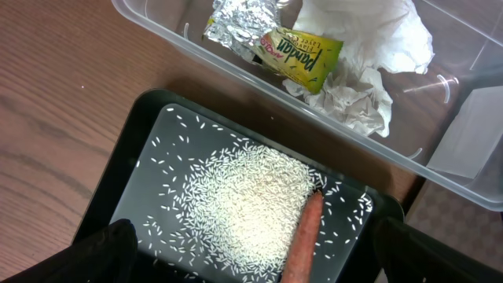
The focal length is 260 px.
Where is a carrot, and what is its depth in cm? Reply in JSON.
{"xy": [299, 260], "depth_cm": 25.0}
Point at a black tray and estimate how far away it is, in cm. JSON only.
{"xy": [152, 124], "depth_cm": 26.0}
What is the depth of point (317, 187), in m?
0.27
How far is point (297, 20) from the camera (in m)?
0.24
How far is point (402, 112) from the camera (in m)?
0.27
